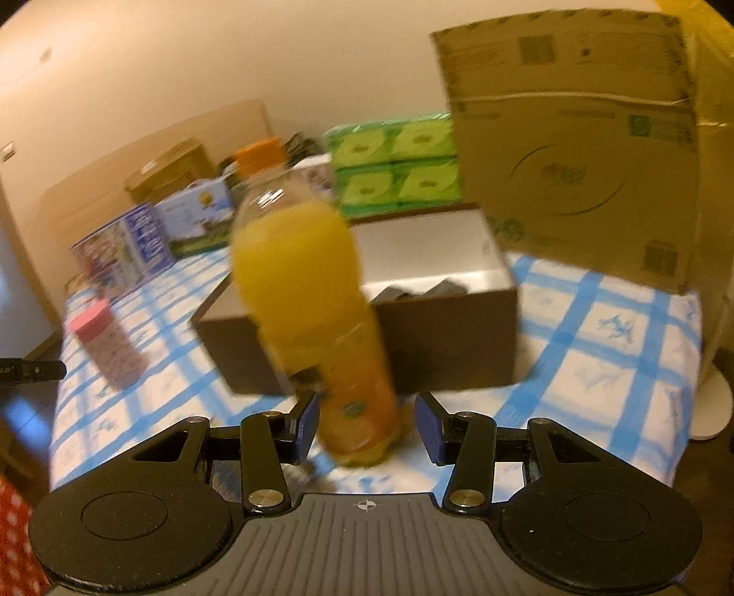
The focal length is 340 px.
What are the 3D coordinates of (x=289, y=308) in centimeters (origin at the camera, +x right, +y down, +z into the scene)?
(-4.7, -0.6, 20.7)

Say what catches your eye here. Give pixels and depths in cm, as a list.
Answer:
- brown box (441, 330): 29.7 cm
- orange bottle (312, 294): 20.4 cm

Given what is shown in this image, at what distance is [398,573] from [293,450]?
0.203 feet

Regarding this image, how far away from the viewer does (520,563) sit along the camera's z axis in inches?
1.55

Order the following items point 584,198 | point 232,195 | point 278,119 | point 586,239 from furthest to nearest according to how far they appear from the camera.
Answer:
point 278,119
point 232,195
point 586,239
point 584,198

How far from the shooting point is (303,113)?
149.6cm

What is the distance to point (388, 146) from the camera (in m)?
0.588

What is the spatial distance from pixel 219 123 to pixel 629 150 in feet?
6.168

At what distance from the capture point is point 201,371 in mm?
463

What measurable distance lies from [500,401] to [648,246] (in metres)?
0.326

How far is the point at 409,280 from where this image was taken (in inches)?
21.31

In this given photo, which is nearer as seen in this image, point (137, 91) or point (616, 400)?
point (616, 400)

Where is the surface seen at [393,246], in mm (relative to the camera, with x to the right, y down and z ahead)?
(40, -107, 514)

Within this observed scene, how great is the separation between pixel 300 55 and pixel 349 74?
347mm

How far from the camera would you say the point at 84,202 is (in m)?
1.167

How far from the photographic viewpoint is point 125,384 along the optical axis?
46.2 centimetres

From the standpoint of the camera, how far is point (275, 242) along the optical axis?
0.193 metres

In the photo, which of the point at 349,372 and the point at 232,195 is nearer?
the point at 349,372
